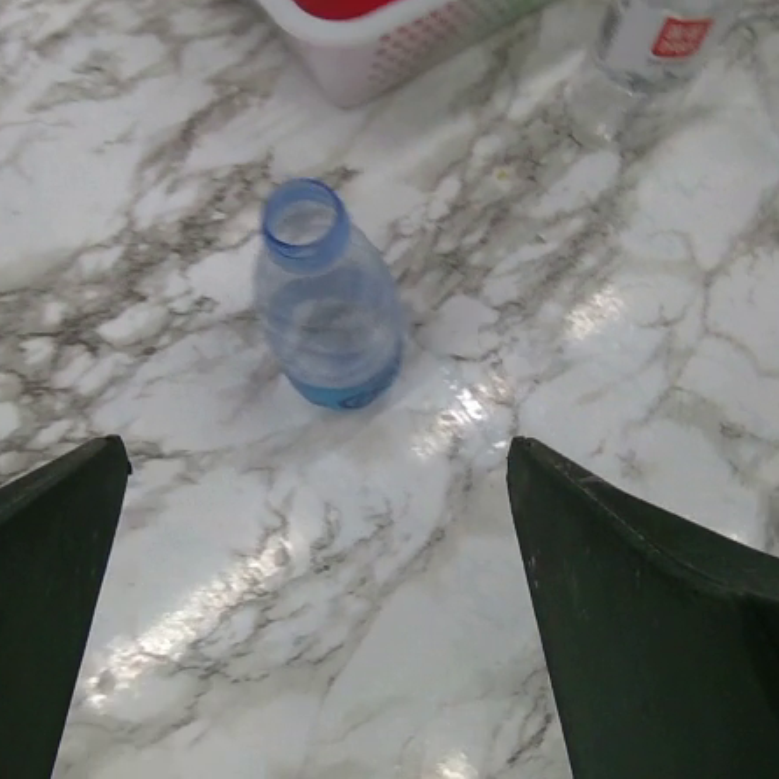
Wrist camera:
From a fixed spot the same distance from both, which of the blue cap at x=305, y=223 or the blue-labelled bottle at x=328, y=305 would need more zoom to fill the frame?
the blue cap
If the blue-labelled bottle at x=328, y=305 were set centered on the blue cap at x=305, y=223, would some of the blue cap at x=305, y=223 still show around it when seen from above?
no
